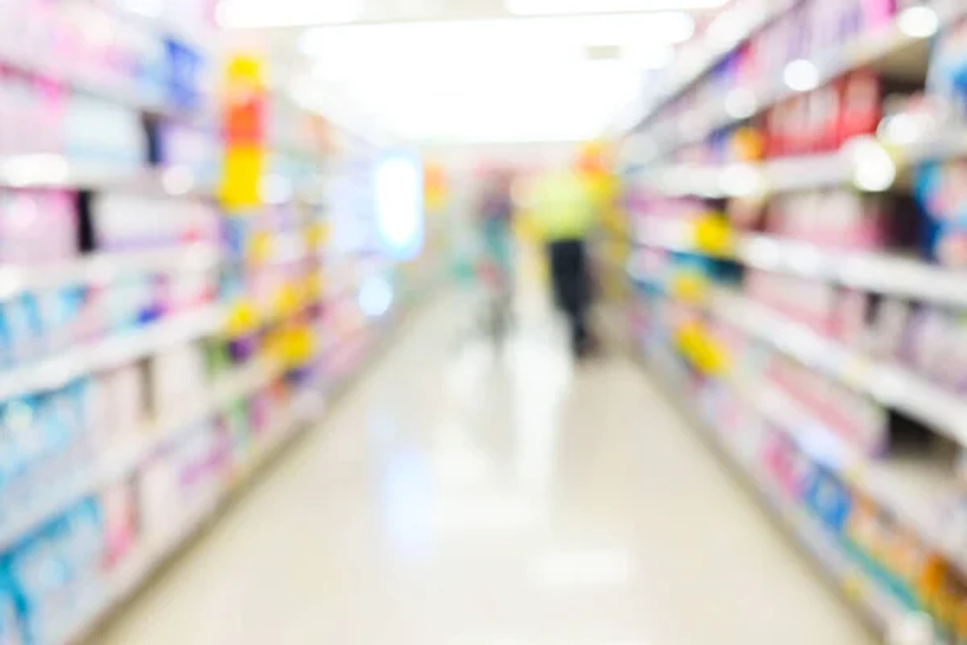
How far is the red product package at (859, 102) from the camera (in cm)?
306.6
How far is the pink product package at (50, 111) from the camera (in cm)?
265.4
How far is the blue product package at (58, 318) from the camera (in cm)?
272.1
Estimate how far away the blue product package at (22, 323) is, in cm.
253.4
